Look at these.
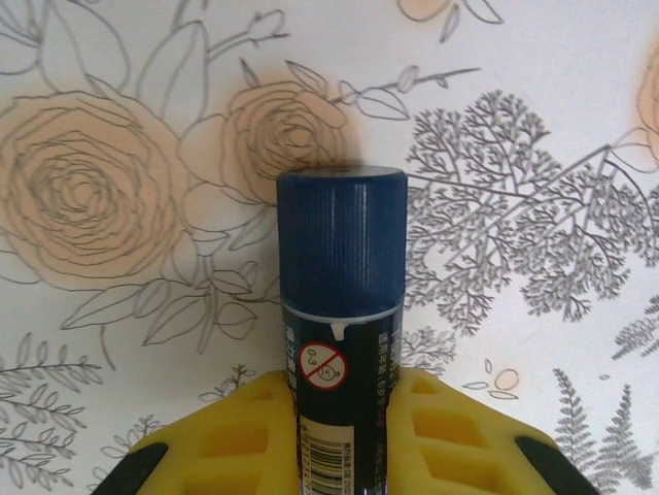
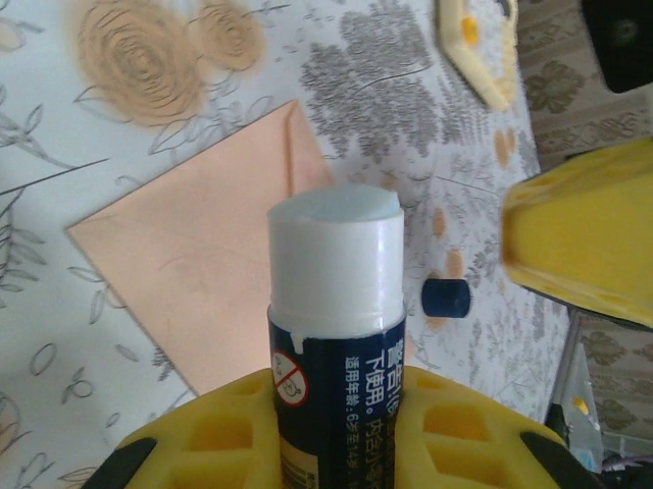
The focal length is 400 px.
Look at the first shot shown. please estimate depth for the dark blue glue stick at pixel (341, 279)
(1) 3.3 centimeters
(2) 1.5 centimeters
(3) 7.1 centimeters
(3) 7.1 centimeters
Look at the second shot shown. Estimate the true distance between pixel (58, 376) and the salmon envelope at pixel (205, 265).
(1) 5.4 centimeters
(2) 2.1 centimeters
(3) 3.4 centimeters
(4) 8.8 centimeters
(1) 5.4 centimeters
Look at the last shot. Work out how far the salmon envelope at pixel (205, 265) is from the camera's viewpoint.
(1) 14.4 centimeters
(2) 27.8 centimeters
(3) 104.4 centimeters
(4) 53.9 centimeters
(1) 14.4 centimeters
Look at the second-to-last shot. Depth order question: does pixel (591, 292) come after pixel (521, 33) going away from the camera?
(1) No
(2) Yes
(2) Yes
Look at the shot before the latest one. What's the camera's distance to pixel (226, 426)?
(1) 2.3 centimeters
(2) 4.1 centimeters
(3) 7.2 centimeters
(3) 7.2 centimeters
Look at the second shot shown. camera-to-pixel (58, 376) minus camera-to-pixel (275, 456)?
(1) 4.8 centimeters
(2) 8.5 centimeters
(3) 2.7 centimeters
(1) 4.8 centimeters
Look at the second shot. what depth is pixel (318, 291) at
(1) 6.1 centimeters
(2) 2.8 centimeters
(1) 6.1 centimeters
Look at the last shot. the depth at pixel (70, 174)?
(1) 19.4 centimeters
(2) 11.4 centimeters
(2) 11.4 centimeters
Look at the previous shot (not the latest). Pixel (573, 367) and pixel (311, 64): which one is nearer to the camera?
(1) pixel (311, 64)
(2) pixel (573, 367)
(1) pixel (311, 64)
